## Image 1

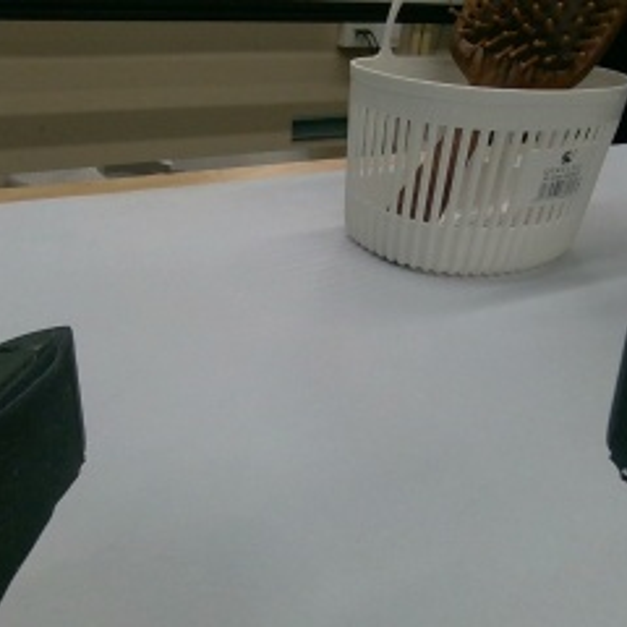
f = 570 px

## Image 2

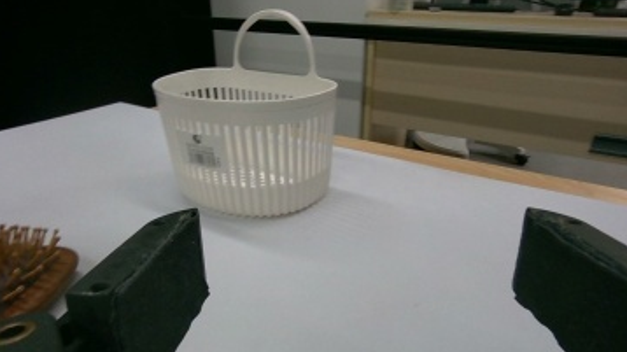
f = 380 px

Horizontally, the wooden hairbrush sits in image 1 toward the right.
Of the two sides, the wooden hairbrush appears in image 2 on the left.
